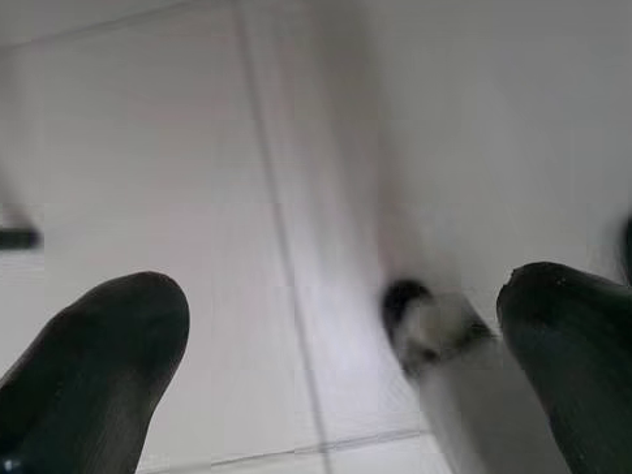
### Would you say the surface at (359, 391) is behind the surface at (583, 287), depth-wise, from the camera's view? True or false?
true

### I want to know how far the surface at (620, 326) is from the surface at (563, 449). Tell me briefly.
Best guess: 24 mm.

### Distance of the surface at (620, 326) from the lens? Tell me briefly.
About 73 mm.

### Checking: how far is the surface at (267, 82) from my camera right now? Tell me briefly.
619 mm or so.

### Work out how far the surface at (563, 449) is from the camera's viewpoint. Tell me briefly.
83 mm or so.

### Find the distance between the surface at (523, 320) and the camera. Tell me briefly.
The surface at (523, 320) sits about 93 mm away.

### depth from camera for the surface at (232, 288)
Tell me briefly.
The camera is 617 mm from the surface at (232, 288).

